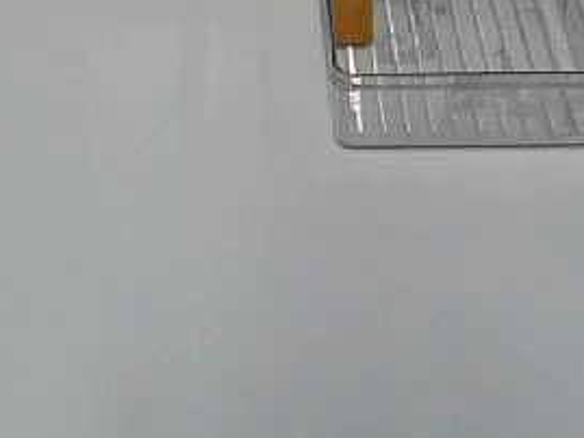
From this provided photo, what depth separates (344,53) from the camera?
20.31 inches

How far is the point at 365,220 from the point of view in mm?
453

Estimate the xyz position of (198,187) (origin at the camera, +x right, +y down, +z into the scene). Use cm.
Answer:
(-4.0, -1.4, 46.0)

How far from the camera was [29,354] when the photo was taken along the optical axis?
40.5 cm

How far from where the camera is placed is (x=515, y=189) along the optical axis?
467 mm

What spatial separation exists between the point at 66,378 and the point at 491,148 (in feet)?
0.696

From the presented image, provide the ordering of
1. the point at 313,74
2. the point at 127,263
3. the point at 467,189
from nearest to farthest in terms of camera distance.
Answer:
1. the point at 127,263
2. the point at 467,189
3. the point at 313,74

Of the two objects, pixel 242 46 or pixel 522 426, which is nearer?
pixel 522 426

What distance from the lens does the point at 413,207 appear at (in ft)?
1.505

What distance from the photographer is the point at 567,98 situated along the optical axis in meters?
0.461

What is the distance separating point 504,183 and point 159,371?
0.173 m

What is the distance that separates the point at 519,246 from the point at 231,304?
12.3 centimetres

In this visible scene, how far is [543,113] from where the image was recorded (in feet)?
1.541

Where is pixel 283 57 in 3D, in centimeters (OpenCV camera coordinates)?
(-0.4, -7.8, 51.4)

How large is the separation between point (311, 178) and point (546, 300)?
0.361 feet

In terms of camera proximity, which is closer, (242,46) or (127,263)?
(127,263)

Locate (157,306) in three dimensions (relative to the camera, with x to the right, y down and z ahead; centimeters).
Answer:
(-5.3, 3.5, 42.1)

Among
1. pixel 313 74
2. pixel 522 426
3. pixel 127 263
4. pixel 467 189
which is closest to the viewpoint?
pixel 522 426

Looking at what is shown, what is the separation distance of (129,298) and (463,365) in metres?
0.132

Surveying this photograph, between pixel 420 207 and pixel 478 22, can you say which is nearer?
pixel 420 207

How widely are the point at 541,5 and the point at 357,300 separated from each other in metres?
0.208

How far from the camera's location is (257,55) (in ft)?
1.686

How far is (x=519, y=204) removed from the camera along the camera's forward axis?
462mm
